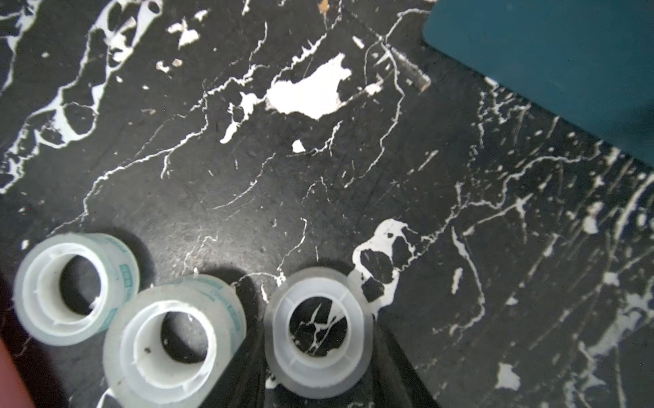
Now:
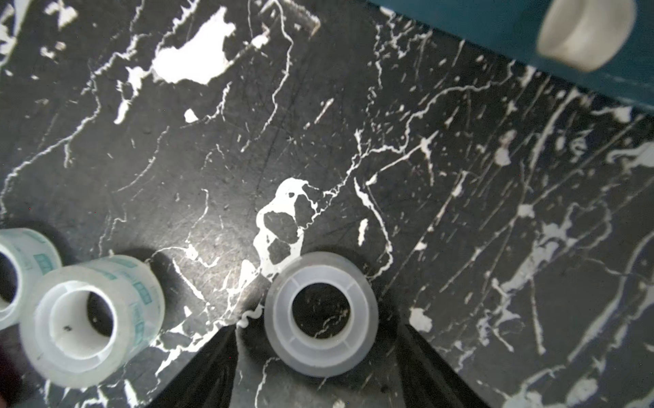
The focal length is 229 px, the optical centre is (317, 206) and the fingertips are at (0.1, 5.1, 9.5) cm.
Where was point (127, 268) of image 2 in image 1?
[217, 289]
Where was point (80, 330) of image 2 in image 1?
[156, 353]
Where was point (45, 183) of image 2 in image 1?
[137, 191]
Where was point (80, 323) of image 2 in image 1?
[156, 345]
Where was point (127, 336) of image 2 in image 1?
[223, 367]
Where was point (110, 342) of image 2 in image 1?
[201, 372]
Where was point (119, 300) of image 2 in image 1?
[221, 327]
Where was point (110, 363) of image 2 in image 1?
[200, 396]
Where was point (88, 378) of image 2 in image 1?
out of view
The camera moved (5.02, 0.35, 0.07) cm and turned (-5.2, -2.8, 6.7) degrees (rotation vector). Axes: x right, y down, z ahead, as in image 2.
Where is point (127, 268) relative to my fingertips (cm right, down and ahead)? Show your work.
Same point in image 1: (217, 289)
Lens distortion: small
With the camera's turn undone = (217, 289) rotated by (5.2, 2.8, -6.7) degrees = (241, 275)
Parallax in x = 241 - 127 = 114 px
Pixels from centre = 241 - 317 = -76 px
Depth = (focal length × move right - pixels from centre × move ahead) / parallax = (229 × 5.02 - (-76) × 0.07) / 114 = (1149.58 - (-5.32)) / 114 = 1154.9 / 114 = 10.1 cm
Right of the camera ≈ -8.4 cm
Down from the camera ≈ 2.5 cm
From the fingertips = (right, down, depth) - fingertips = (-8.4, 2.5, 10.1) - (0.1, 5.1, 9.5) = (-8.5, -2.6, 0.6) cm
Between the fingers? no
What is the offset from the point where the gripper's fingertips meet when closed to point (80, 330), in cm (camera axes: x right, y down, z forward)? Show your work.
Same point in image 1: (156, 353)
Lens distortion: small
With the camera's turn undone = (156, 353) rotated by (5.2, 2.8, -6.7) degrees = (195, 337)
Parallax in x = 195 - 80 = 115 px
Pixels from centre = 195 - 317 = -122 px
Depth = (focal length × move right - pixels from centre × move ahead) / parallax = (229 × 5.02 - (-122) × 0.07) / 115 = (1149.58 - (-8.54)) / 115 = 1158.12 / 115 = 10.1 cm
Right of the camera ≈ -10.5 cm
Down from the camera ≈ 5.1 cm
From the fingertips = (right, down, depth) - fingertips = (-10.5, 5.1, 10.1) - (0.1, 5.1, 9.5) = (-10.6, 0.0, 0.6) cm
Between the fingers? no
